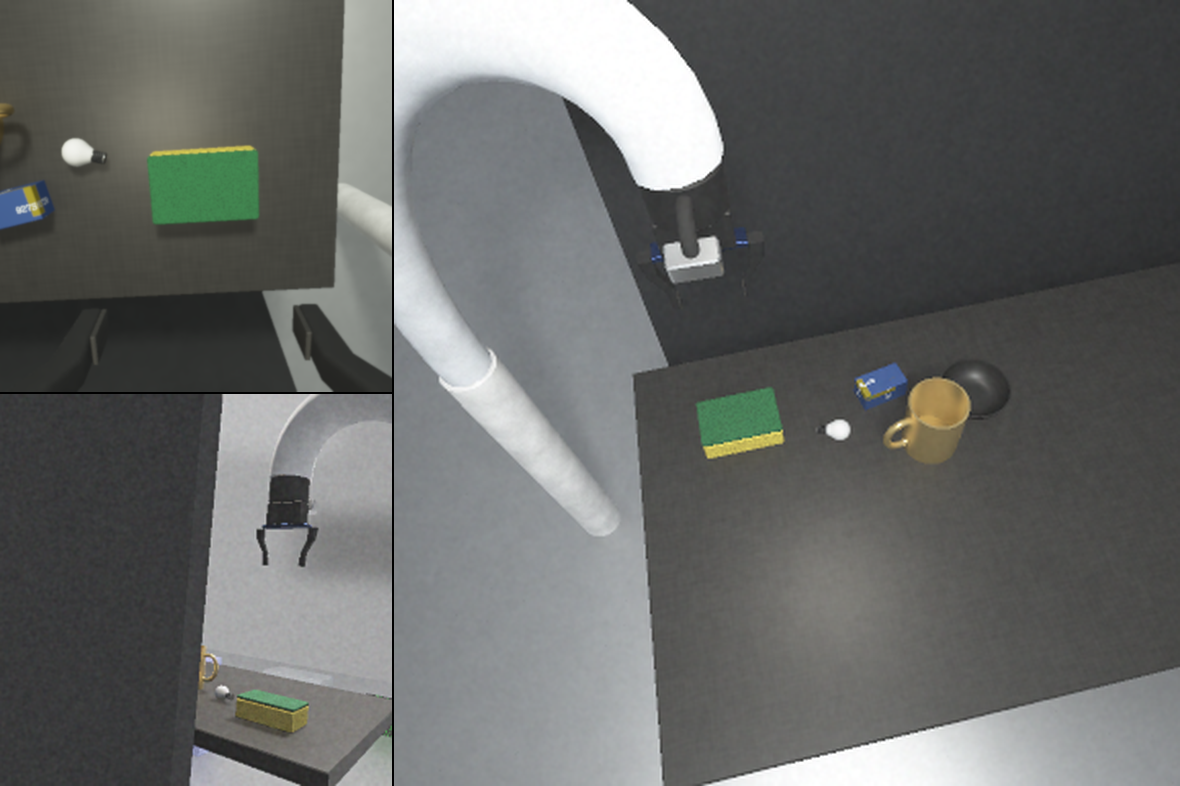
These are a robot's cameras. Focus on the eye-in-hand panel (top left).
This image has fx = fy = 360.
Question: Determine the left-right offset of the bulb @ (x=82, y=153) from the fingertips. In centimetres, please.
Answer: The lateral move that lines the hand up with the bulb @ (x=82, y=153) is 11.9 centimetres left.

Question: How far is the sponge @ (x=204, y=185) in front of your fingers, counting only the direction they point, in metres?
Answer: Counting only the direction the gripper points, the sponge @ (x=204, y=185) is ahead of the jaw tips by 0.244 metres.

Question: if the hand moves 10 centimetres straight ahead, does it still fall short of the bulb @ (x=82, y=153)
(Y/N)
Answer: Y

